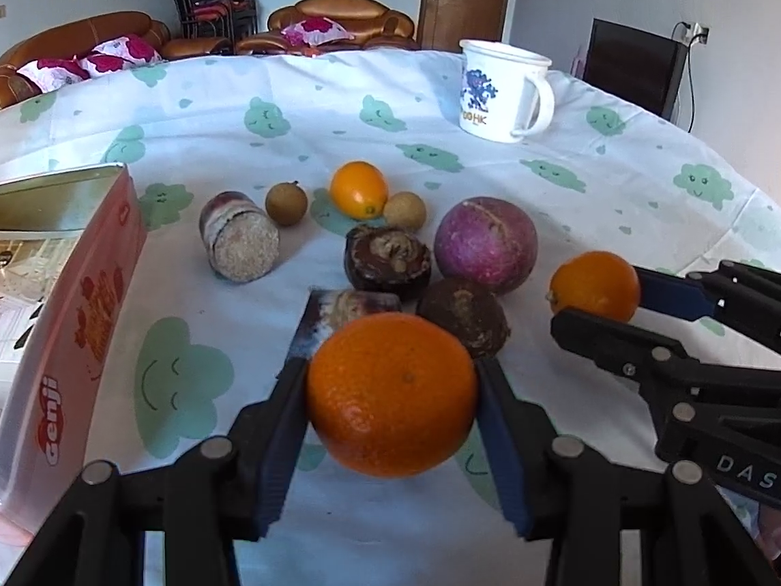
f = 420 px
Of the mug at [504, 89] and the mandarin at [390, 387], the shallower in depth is the mandarin.
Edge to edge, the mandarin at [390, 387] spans 43 mm.
